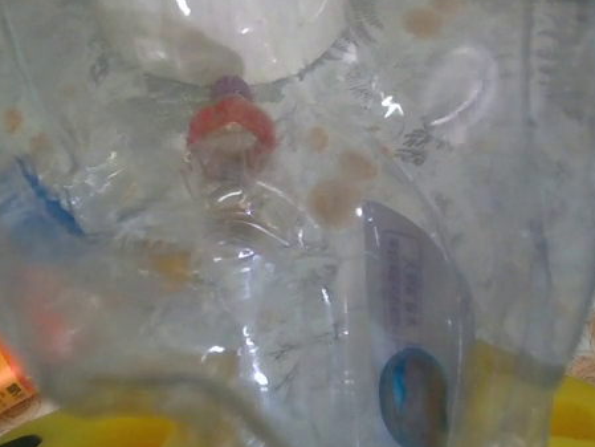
1. what's the real distance pixel (573, 122) to pixel (540, 170)
Report lengths in inches.
2.6
2. What is the depth value of pixel (594, 251)? Report lengths in inches.
13.6
3. Determine whether pixel (540, 170) is positioned at a distance of less than 24 in from the camera. True or false?
True.
4. Under 7.1 in from the camera, pixel (514, 143)? True or false?
False.
5. Which is closest to the camera between pixel (486, 411) and pixel (472, 207)?
pixel (486, 411)
6. Camera-to-pixel (573, 122) range? Report lengths in inches.
14.9
